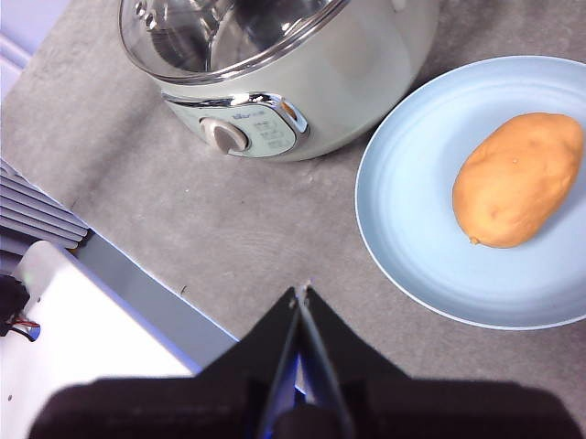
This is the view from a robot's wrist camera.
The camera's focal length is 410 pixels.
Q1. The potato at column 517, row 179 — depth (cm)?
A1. 24.4 cm

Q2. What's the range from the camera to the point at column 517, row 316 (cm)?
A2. 26.1 cm

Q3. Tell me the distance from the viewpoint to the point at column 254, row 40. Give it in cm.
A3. 41.7 cm

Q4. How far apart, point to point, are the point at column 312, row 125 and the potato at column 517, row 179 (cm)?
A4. 14.4 cm

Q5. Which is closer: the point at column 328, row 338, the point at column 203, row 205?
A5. the point at column 328, row 338

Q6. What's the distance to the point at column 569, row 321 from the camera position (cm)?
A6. 24.0 cm

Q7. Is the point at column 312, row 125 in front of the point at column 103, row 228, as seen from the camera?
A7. yes

